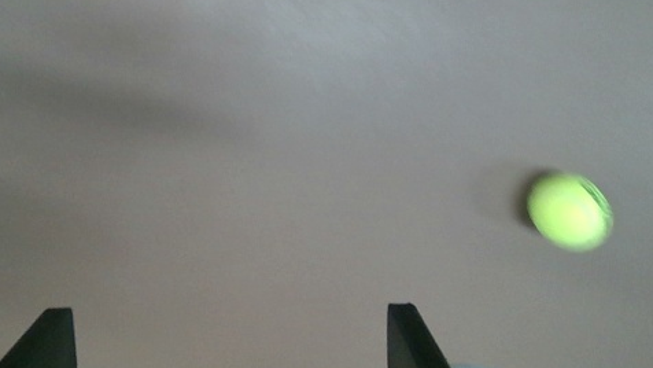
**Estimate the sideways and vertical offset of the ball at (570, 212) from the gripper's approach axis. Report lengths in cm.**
right 29.4, then down 6.3

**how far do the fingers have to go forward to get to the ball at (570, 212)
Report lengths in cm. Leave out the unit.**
31.4

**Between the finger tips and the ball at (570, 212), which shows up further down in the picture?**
the finger tips

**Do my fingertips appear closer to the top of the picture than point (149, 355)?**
yes

